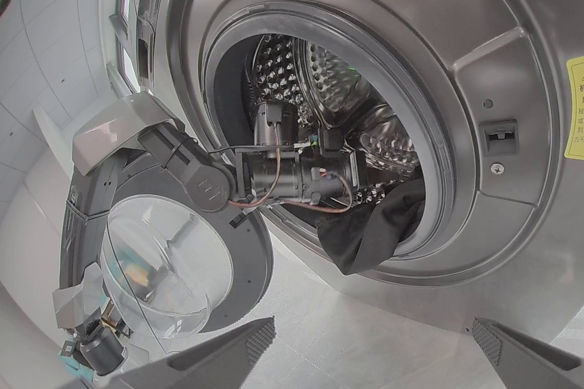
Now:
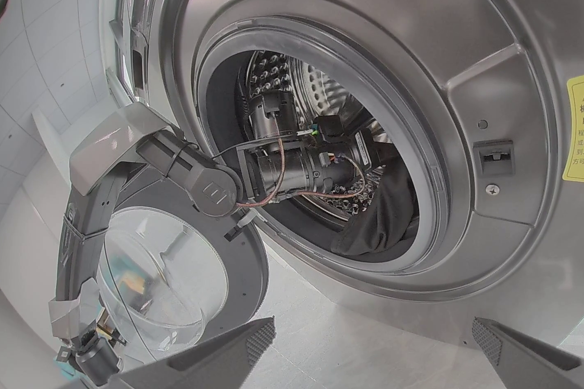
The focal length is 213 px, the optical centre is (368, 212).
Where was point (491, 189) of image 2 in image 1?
[496, 168]
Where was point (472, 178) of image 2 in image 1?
[478, 157]
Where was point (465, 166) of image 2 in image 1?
[471, 145]
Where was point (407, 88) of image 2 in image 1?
[415, 69]
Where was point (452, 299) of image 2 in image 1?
[456, 284]
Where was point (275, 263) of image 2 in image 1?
[278, 252]
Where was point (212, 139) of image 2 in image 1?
[218, 124]
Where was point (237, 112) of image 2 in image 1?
[244, 99]
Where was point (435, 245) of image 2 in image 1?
[439, 227]
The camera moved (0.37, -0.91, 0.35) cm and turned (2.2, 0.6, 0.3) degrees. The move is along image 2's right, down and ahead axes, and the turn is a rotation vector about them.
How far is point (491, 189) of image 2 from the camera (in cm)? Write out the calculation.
Match in image 1: (496, 168)
Lens distortion: too large to triangulate
Estimated depth ≈ 11.6 cm
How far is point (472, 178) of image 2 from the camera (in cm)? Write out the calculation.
Match in image 1: (478, 157)
Lens distortion: too large to triangulate
Estimated depth ≈ 11.9 cm
